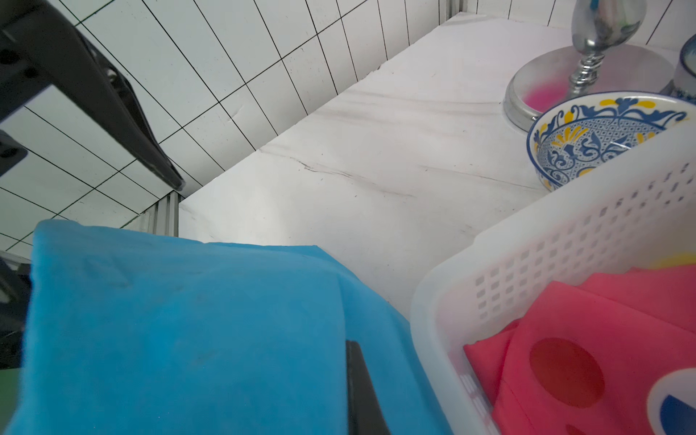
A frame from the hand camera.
Prompt: How far back from the lens is the spot at (75, 152), in centimeters? Number only.
Response: 40.6

Prompt: What's the camera depth reading for the spot at (383, 82), in centimeters? Number only.
Response: 49.0

Prompt: Distance of the spot at (581, 357) from the lens, in centimeters? Number only.
Response: 15.0

Prompt: Say which is nearer to the lens: the spot at (342, 41) or the spot at (430, 217).
Response: spot at (430, 217)

Prompt: Which would the camera see as farther away: the spot at (525, 401) or the spot at (409, 283)?
Response: spot at (409, 283)

